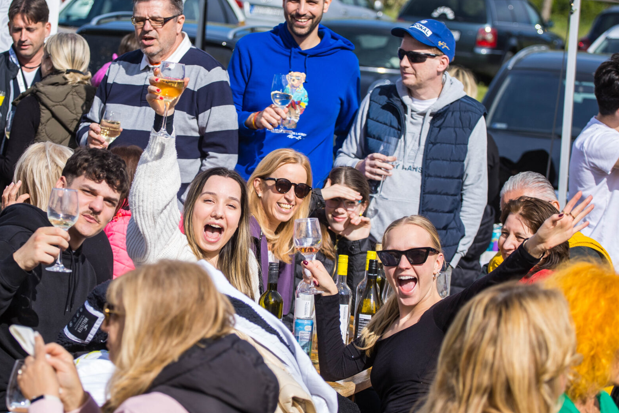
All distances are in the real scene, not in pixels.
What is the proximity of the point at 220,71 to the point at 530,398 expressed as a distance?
338 cm

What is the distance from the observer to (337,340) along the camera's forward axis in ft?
13.4

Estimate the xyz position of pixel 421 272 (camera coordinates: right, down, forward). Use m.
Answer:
(0.45, 0.27, 3.93)

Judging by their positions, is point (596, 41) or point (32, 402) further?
point (596, 41)

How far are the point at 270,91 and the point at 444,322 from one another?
2244 millimetres

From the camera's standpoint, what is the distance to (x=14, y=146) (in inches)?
230

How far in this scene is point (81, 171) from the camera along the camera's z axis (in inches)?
154

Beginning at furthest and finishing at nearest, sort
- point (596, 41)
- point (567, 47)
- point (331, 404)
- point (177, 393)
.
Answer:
point (596, 41) → point (567, 47) → point (331, 404) → point (177, 393)

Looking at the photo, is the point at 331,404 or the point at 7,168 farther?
the point at 7,168

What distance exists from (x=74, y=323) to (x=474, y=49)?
15889 millimetres

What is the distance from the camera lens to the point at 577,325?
2967 mm

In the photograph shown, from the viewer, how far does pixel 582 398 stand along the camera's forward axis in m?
2.96

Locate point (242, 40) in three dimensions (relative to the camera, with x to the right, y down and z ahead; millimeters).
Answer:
(-399, -978, 5647)

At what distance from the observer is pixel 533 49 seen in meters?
11.8

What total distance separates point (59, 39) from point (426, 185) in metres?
2.49

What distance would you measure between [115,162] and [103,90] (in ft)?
4.97

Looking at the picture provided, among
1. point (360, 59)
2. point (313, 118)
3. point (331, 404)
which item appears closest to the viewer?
point (331, 404)

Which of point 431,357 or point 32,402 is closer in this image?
point 32,402

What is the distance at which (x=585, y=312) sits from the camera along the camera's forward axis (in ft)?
9.77

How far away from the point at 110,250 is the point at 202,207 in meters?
0.68

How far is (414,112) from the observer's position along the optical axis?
216 inches

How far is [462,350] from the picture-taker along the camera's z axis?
2.39m

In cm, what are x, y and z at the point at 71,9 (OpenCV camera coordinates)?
(-342, -284, 1358)
